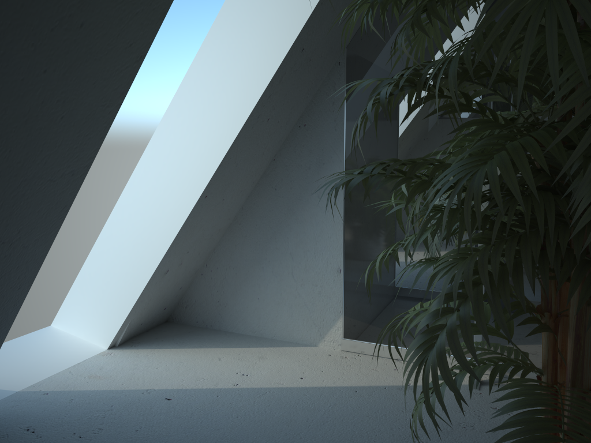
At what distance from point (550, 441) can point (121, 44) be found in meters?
1.16

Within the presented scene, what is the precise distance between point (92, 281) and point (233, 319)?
0.71 m

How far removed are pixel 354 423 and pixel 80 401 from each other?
102cm

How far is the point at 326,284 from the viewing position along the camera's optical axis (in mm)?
2380

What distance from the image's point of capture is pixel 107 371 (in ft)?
7.13

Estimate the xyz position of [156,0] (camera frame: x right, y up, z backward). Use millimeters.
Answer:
(-327, 519, -1199)

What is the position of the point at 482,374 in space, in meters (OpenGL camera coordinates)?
(0.33, -0.27, -0.90)

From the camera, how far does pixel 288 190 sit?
7.87 feet

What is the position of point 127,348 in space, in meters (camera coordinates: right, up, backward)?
(-0.80, -0.60, -2.43)

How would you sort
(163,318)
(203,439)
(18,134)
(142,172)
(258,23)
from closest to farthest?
1. (18,134)
2. (203,439)
3. (258,23)
4. (142,172)
5. (163,318)

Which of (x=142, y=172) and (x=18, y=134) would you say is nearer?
(x=18, y=134)

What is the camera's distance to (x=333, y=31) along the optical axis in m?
2.01

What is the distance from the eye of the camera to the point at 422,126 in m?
2.11

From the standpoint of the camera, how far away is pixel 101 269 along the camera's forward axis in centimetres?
236

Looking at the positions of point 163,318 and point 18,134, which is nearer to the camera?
point 18,134

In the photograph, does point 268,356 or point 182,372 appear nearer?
point 182,372

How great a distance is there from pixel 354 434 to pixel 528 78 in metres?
1.28

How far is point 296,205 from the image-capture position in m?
2.39

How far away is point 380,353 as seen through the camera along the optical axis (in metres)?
2.31

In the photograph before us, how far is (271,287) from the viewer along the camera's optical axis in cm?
250

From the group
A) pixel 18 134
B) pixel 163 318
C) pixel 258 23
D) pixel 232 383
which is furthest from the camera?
pixel 163 318

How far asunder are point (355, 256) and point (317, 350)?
48 centimetres

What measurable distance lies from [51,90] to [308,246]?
1.45 m
